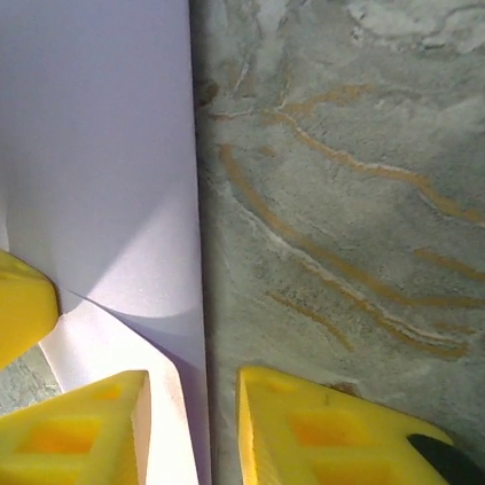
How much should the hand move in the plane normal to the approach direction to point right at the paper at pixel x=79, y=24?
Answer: left 3 centimetres / up 7 centimetres
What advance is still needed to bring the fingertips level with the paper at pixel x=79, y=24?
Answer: 5 centimetres
